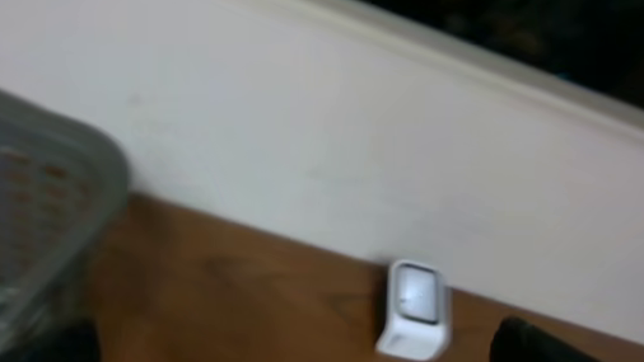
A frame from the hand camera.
Range to the spot at pixel (40, 1)? Round it. Tell me briefly.
Answer:
49 cm or so.
Where along the depth axis is the spot at pixel (348, 309), counting from the camera? Round it. Tell me briefly.
Answer:
That's 64 cm.
Please compare the spot at pixel (331, 178) and the spot at pixel (457, 313) and say which is nearer to the camera. Tell me briefly.
Answer:
the spot at pixel (331, 178)
Relative to the camera, is the spot at pixel (528, 272) nearer than the spot at pixel (66, 47)?
Answer:
no
What is the depth value of the spot at pixel (386, 184)? Round it. Tell me briefly.
Answer:
I'd estimate 63 cm.
Measure how far the spot at pixel (66, 47) and the spot at pixel (457, 313) are from each other. Round it. Tell me briefly.
Answer:
Approximately 72 cm.
